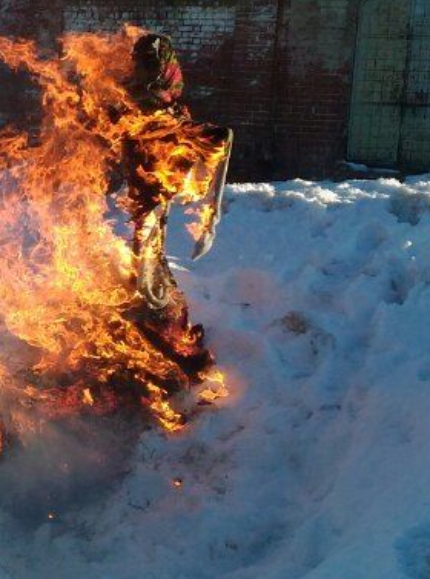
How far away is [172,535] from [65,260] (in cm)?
207

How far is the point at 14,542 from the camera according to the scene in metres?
5.07

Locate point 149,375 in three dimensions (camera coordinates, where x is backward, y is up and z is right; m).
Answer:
(-5.83, -0.54, -0.41)

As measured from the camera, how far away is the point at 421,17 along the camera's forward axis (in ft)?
37.6

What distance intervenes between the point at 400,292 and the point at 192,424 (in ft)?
5.88

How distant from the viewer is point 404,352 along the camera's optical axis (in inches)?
225

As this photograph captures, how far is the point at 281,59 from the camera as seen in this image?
39.1 feet

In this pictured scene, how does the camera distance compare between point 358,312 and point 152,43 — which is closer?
point 152,43

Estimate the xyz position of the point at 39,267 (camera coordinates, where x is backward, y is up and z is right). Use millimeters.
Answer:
(-6586, 153, -1261)

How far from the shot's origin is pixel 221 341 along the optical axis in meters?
6.26

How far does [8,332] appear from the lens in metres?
6.09

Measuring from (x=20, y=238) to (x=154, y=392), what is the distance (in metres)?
2.01

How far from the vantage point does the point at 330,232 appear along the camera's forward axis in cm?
732

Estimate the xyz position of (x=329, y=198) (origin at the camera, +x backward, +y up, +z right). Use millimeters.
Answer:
(-7982, 780, 981)

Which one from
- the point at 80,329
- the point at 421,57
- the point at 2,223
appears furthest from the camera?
the point at 421,57

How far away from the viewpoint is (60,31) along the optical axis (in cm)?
1306

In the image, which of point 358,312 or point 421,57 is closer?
point 358,312

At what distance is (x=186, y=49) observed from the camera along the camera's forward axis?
12386mm

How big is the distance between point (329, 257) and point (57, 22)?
7728 millimetres

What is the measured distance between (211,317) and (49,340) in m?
1.19

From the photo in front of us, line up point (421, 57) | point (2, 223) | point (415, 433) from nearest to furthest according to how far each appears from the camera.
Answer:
point (415, 433) < point (2, 223) < point (421, 57)

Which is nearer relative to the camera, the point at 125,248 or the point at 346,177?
the point at 125,248

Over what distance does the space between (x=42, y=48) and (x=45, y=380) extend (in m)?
8.67
